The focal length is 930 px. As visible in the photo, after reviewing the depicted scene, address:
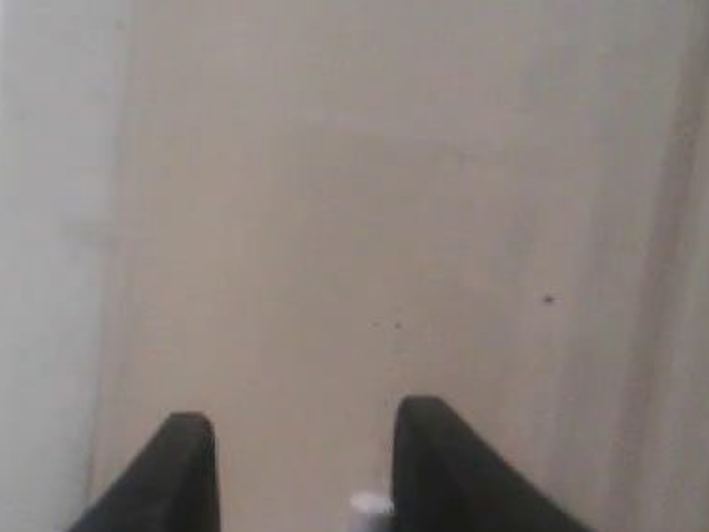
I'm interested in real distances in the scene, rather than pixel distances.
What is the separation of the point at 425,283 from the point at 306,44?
34mm

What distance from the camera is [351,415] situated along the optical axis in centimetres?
12.5

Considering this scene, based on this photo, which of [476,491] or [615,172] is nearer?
[476,491]

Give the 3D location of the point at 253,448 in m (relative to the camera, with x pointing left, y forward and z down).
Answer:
(0.013, 0.123, 0.024)

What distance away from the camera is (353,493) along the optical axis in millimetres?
126

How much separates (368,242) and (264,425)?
0.092 ft

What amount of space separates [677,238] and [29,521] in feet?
0.30

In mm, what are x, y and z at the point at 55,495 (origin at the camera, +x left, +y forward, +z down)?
(39, 119, 30)

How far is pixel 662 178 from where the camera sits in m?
0.12

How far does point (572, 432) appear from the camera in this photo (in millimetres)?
127

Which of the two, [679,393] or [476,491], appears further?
[679,393]

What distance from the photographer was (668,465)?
12.9 centimetres

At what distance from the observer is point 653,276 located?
0.12 metres

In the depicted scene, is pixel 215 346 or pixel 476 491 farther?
pixel 215 346

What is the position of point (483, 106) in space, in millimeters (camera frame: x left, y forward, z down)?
(-16, 119, -20)

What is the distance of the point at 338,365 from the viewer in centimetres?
12.4

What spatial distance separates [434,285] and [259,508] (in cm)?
3.8

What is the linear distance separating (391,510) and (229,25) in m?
0.07

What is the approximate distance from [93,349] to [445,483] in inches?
1.96

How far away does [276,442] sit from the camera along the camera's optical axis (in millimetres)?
124

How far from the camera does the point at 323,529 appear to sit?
12.6cm
